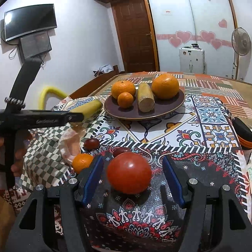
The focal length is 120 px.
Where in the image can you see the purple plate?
[166,110]

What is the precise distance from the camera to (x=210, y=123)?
193 mm

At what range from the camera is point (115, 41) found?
233.8 cm

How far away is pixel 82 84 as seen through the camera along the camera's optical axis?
5.584 feet

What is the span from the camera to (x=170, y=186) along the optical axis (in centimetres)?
8.1

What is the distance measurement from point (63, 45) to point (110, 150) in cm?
172.8

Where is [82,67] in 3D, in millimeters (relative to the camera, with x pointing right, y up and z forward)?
(-693, 913, 1619)

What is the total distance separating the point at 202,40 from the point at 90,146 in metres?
2.189

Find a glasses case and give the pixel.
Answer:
[243, 135]

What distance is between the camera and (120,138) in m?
0.212

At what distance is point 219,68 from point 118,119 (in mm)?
2181

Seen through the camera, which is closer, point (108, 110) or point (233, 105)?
point (108, 110)

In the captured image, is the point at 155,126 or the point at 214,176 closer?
the point at 214,176

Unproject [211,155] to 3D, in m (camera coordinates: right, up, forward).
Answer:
(0.126, -0.044, 0.140)

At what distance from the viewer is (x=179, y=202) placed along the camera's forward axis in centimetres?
6.1

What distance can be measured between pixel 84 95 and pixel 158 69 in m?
1.535

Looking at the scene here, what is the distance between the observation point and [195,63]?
128.9cm

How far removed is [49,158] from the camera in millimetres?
202

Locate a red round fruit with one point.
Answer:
[129,172]

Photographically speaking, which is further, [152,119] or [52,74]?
[52,74]
